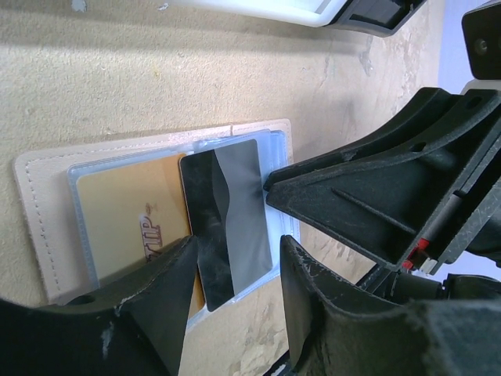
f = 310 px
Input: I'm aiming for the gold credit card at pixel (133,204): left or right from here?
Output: left
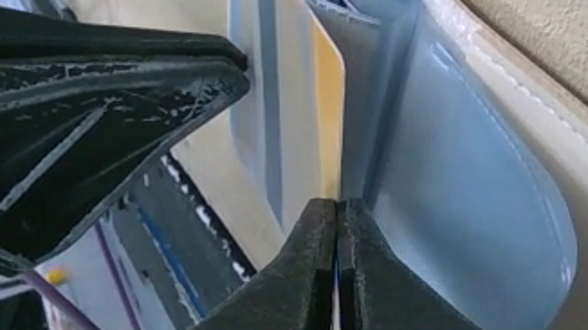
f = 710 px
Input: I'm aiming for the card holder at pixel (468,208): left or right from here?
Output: right
